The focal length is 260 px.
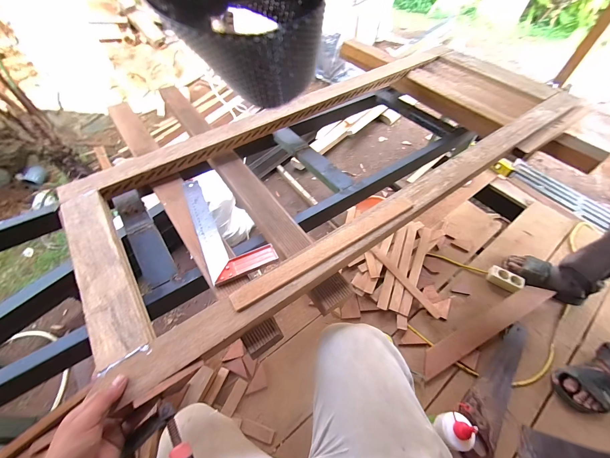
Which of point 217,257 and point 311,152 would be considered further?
point 311,152

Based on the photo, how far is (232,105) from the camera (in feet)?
7.945

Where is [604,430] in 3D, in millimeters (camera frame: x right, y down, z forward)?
(810, 546, 710)

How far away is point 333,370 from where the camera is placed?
438 millimetres

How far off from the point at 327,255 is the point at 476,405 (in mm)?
657

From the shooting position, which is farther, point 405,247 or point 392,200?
point 405,247

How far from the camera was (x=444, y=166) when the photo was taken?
0.602 metres

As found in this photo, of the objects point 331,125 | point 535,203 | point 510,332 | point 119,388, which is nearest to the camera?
point 119,388

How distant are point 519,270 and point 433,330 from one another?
0.429m

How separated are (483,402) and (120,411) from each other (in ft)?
2.837

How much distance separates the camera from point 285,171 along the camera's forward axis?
88.76 inches

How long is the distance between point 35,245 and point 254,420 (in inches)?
76.98

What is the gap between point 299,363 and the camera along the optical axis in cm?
78.4

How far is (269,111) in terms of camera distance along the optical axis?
73.4 cm

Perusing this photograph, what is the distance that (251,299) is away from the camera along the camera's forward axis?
0.417m

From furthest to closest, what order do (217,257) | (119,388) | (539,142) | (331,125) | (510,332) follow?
(331,125), (510,332), (539,142), (217,257), (119,388)

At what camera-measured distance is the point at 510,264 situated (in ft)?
3.228

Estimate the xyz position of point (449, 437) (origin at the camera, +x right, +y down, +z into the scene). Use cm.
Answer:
(30.0, 43.2, 54.3)

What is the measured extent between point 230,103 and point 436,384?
258.7 centimetres

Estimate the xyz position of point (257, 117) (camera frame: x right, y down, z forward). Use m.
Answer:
(-0.137, -0.320, 0.752)

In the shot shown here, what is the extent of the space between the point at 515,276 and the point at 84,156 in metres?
2.853

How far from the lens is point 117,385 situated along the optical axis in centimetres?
34.1

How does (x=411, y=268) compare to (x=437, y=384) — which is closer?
(x=437, y=384)
